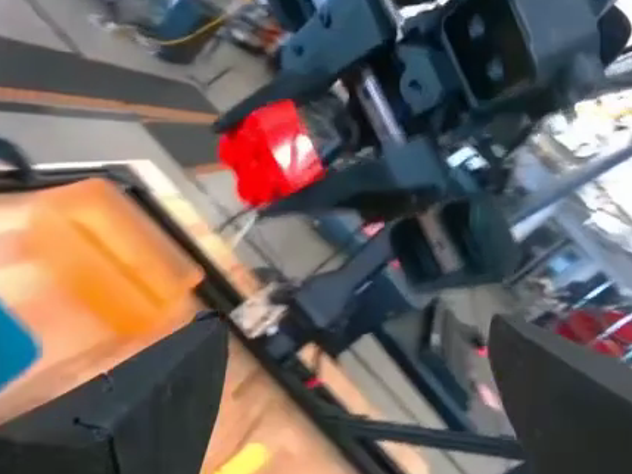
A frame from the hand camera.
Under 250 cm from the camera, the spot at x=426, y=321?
yes

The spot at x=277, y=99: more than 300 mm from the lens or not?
no

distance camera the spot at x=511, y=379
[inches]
about 3.7 in

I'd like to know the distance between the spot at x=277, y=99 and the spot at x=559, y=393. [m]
about 0.147 m

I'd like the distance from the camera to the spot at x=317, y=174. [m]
about 0.189 m

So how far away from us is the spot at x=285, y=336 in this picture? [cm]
about 71.2 cm

